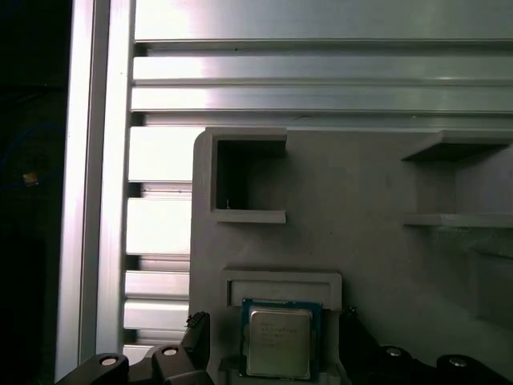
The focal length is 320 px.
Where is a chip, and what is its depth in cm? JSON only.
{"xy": [280, 338], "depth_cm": 14.6}
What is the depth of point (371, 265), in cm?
16.0
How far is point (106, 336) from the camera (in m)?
0.173
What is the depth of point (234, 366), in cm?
15.2
